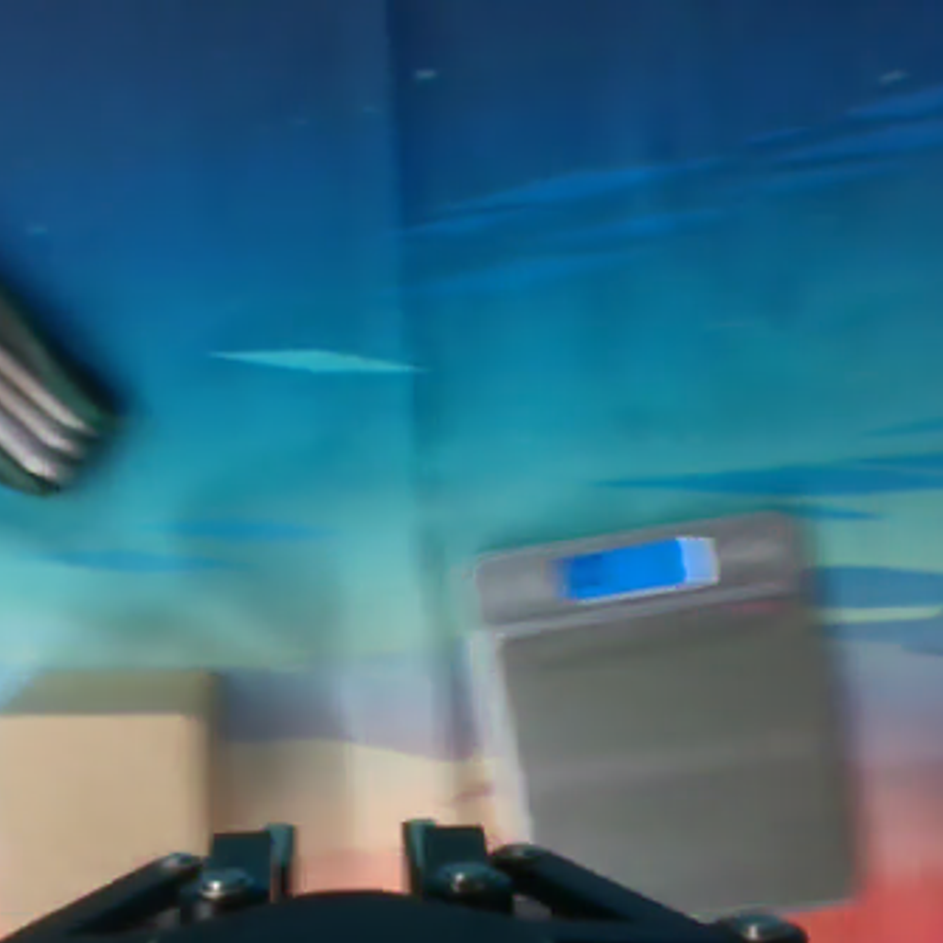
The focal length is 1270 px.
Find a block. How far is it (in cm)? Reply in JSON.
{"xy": [99, 744], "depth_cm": 34.9}
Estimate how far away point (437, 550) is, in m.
0.404
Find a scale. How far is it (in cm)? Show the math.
Location: (657, 693)
Endpoints: (490, 752), (841, 700)
Size in the image = sqrt((841 - 490)^2 + (752 - 700)^2) = 355 px
Physical size ≈ 11.4 cm
Distance from the camera = focal length * physical size / size in the image = 1270 * 11.4 / 355 = 40.8 cm
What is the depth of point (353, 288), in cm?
40.0
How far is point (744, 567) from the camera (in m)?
0.398
